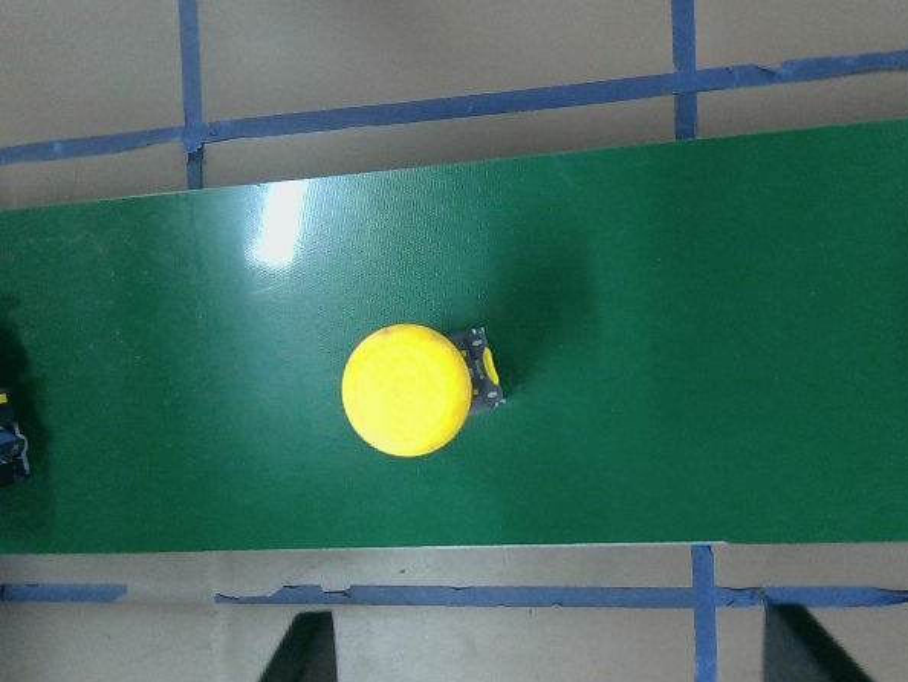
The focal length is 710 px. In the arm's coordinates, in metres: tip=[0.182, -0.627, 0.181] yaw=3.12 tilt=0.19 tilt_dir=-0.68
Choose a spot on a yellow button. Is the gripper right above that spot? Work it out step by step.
Yellow button: pixel (405, 375)
Spot straight below the gripper: (570, 518)
Offset right in the picture ≈ -0.044 m
Offset up in the picture ≈ 0.056 m
Picture right, in the arm's axes = (cos(yaw), sin(yaw)) = (cos(3.12), sin(3.12)) = (-1.000, 0.022)
Picture up, in the arm's axes = (-sin(yaw), cos(yaw)) = (-0.022, -1.000)
Move = offset right × picture right + offset up × picture up = -0.044 × (-1.000, 0.022) + 0.056 × (-0.022, -1.000) = (0.043, -0.057) m
Target = tip + move = (0.182, -0.627) + (0.043, -0.057) = (0.225, -0.684) m
Distance to move = √(0.043² + (-0.057)²) = 0.071 m
Lined up (within 0.02 m)? 0.071 ≥ 0.02, so no
